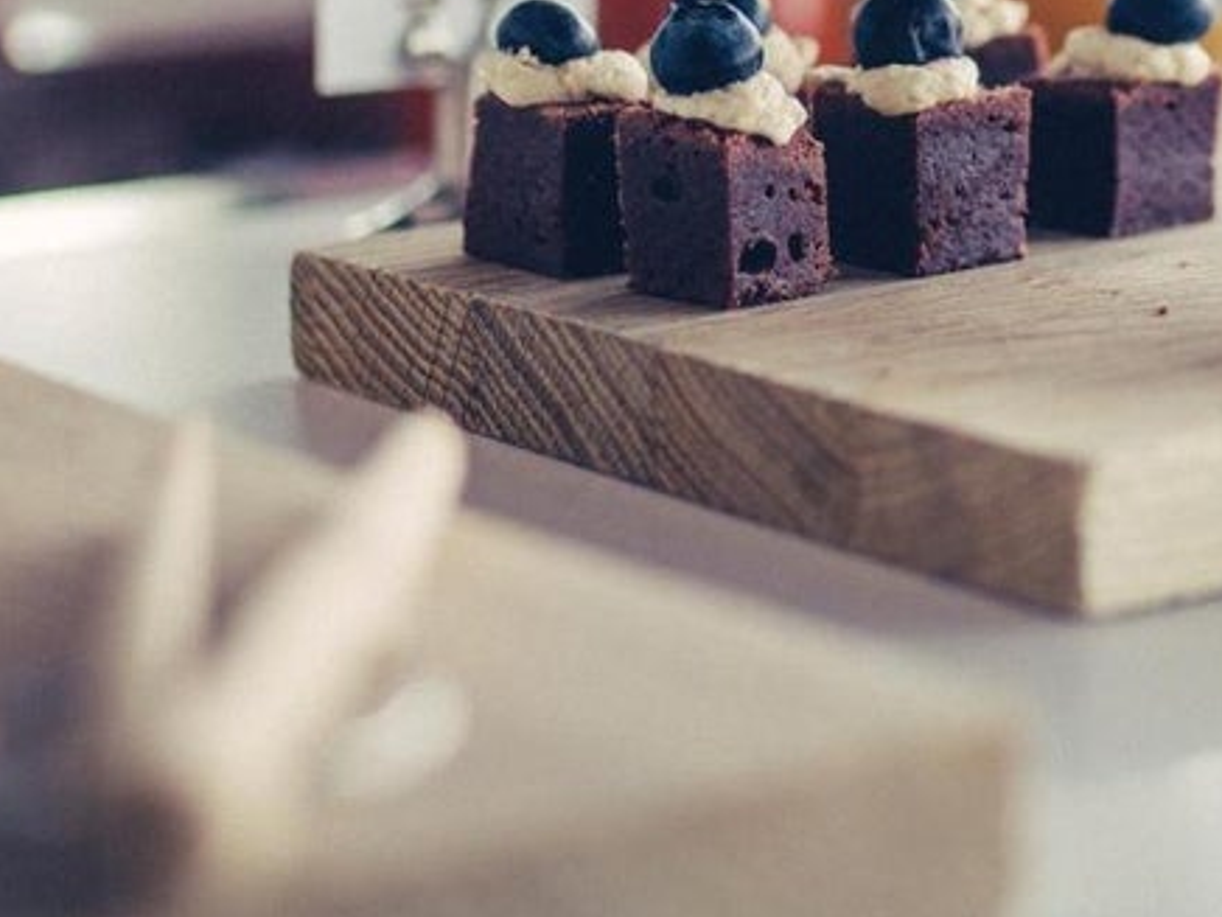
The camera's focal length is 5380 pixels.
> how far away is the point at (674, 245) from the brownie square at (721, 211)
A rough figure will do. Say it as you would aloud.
fifteen millimetres
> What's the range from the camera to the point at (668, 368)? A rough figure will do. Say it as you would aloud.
nine hundred sixteen millimetres
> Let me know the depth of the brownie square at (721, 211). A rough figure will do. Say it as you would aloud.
nine hundred forty-three millimetres
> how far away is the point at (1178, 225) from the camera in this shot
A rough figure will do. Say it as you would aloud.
one thousand twenty-five millimetres
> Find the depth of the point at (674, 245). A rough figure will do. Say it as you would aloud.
nine hundred fifty-four millimetres
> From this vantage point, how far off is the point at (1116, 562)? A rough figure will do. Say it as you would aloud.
eight hundred fifty-eight millimetres
